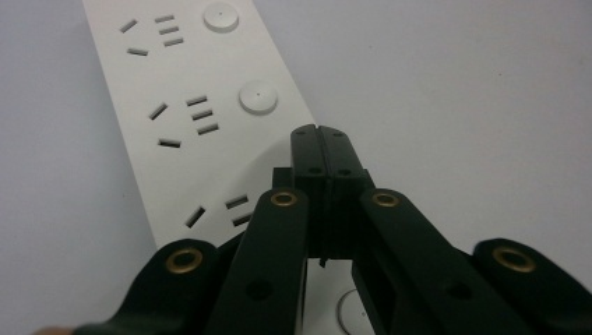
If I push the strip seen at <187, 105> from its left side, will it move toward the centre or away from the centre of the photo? toward the centre
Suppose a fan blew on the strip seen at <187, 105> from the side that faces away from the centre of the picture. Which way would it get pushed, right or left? right
